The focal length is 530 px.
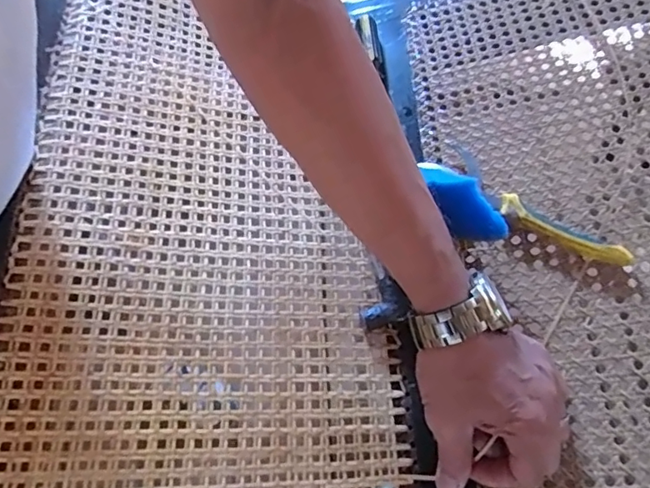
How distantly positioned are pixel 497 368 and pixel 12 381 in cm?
32.2

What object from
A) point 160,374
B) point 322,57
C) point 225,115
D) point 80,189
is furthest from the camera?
point 225,115

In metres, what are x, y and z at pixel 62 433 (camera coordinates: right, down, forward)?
(-0.174, 0.125, 0.350)

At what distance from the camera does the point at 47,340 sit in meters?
0.372

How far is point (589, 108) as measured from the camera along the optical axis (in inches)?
18.98

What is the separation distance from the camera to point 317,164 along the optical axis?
13.49 inches

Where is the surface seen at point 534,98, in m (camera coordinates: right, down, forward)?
(0.200, -0.138, 0.504)

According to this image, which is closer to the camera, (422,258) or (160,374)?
(422,258)

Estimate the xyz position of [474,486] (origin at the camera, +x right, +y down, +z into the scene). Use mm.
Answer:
(107, 174, 379)

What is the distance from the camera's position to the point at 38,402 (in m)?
0.354

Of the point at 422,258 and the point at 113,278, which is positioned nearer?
the point at 422,258

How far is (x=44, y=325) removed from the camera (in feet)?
1.232

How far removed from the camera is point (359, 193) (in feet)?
1.092

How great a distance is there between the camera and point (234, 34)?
13.12 inches

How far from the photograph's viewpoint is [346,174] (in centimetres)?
33.3

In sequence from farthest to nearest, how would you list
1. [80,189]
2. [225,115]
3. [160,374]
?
[225,115] → [80,189] → [160,374]

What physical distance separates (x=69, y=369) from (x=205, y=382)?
0.307 ft

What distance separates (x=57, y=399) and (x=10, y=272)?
0.334 ft

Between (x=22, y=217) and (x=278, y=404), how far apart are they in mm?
243

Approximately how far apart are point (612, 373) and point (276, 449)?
253 millimetres

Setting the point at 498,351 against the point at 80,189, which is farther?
the point at 80,189

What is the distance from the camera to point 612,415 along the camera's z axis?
1.246 feet

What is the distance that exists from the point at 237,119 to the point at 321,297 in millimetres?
194
